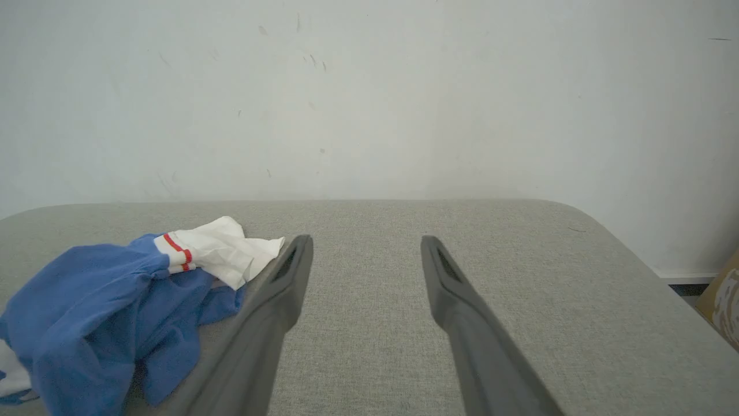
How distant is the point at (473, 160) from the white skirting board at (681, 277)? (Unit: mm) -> approx. 631 millimeters
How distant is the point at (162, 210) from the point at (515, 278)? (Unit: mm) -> approx. 516 millimeters
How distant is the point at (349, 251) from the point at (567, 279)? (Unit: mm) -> approx. 228 millimeters
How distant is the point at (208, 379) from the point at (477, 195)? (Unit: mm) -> approx. 594 millimeters
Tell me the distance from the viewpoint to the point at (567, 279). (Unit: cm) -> approx. 28.0 centimeters
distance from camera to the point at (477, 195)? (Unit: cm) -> approx. 58.8 centimeters
